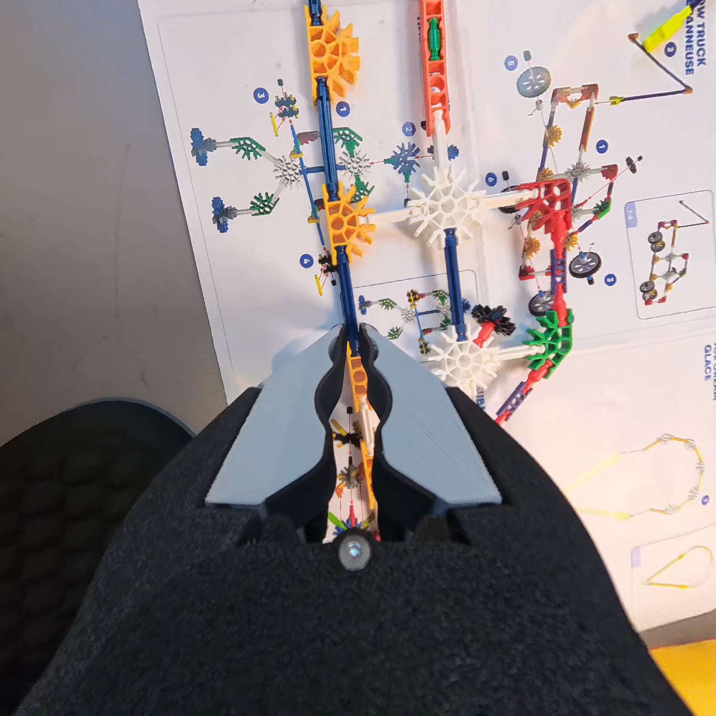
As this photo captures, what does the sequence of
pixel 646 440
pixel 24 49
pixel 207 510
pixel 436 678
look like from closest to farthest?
1. pixel 436 678
2. pixel 207 510
3. pixel 24 49
4. pixel 646 440

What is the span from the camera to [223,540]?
0.057 metres

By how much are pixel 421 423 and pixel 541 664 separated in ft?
0.160

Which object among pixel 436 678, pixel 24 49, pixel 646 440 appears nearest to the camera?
pixel 436 678

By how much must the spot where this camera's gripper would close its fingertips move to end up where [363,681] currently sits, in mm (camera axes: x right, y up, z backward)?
(1, -56, 114)

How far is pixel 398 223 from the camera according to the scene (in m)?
0.154

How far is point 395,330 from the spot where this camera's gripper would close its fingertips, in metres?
0.021

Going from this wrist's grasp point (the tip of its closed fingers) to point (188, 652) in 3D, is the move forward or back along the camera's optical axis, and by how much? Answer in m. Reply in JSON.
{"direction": "back", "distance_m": 0.112}

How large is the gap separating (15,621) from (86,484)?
0.070m

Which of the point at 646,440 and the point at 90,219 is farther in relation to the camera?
the point at 646,440

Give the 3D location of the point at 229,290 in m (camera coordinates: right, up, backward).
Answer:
(-0.063, 0.033, -0.149)

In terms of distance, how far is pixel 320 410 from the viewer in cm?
9.0

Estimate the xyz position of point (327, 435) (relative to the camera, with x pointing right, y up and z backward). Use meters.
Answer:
(-0.008, -0.020, -0.078)

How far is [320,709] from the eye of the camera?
0.037 meters

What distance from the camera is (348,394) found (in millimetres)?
161

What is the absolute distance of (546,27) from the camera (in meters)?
0.151

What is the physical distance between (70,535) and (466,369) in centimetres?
19.6

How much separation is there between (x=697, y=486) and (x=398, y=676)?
10.18 inches

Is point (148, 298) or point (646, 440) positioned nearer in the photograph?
point (148, 298)

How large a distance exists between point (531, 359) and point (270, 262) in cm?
14.3

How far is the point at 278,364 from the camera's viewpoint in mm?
155

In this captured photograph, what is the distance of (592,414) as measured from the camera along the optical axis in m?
0.176

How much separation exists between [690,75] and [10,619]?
0.427m

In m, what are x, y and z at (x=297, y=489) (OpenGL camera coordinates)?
(-0.013, -0.029, -0.066)

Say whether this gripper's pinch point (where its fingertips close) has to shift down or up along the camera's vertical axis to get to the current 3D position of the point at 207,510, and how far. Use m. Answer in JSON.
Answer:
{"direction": "down", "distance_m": 0.046}

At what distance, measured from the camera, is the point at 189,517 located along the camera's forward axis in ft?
0.198

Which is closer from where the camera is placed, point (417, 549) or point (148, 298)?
point (417, 549)
